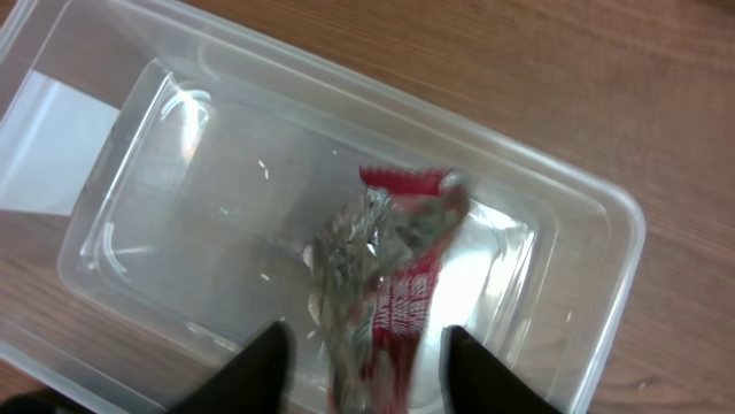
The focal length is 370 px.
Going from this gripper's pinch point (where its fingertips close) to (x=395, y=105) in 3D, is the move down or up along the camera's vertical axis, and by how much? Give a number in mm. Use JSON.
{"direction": "up", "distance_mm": 105}

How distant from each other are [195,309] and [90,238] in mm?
98

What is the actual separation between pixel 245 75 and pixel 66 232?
0.182m

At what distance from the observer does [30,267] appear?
0.282 metres

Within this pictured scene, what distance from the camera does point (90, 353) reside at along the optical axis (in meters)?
0.277

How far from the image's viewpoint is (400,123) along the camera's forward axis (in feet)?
0.842

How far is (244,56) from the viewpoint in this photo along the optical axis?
25.8 cm

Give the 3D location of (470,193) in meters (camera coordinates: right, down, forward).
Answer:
(0.070, -0.010, 0.258)

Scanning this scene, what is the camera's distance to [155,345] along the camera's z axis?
0.899 ft

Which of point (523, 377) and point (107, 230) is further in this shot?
point (107, 230)

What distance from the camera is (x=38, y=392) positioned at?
0.269 meters

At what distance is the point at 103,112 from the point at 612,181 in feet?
1.163

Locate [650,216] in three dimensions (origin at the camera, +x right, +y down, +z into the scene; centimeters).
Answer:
(19.5, 0.6, 25.6)

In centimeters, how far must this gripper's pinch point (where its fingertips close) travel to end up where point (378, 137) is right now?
19.0

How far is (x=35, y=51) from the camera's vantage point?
25.8 centimetres

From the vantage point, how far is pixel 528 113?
0.268 meters

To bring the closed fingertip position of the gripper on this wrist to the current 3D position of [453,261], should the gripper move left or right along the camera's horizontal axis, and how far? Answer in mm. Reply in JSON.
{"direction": "right", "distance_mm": 59}

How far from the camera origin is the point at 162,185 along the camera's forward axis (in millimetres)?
279

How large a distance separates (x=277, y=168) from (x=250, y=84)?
0.065 m

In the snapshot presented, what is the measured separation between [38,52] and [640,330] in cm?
45.8

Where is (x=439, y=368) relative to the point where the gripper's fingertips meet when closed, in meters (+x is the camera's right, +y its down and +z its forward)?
(0.049, 0.075, 0.158)

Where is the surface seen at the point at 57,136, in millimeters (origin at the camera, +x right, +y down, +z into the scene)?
(-194, -45, 231)

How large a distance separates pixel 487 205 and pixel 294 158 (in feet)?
0.464

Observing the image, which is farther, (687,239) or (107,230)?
(107,230)
